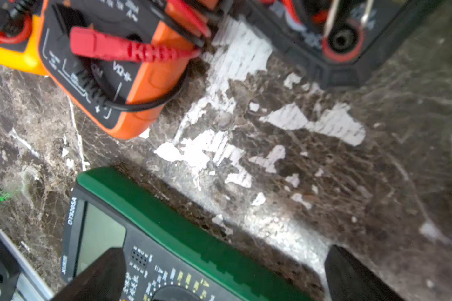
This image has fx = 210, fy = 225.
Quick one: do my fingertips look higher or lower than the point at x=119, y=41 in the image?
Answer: Lower.
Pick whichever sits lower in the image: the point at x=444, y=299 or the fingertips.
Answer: The point at x=444, y=299.
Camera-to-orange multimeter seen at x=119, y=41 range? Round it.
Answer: 8 centimetres.
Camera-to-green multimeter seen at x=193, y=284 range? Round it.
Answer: 11 centimetres.
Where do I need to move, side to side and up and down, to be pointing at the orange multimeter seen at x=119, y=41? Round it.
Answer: Left by 4 centimetres, up by 8 centimetres.
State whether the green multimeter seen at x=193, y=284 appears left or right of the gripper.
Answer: Left.
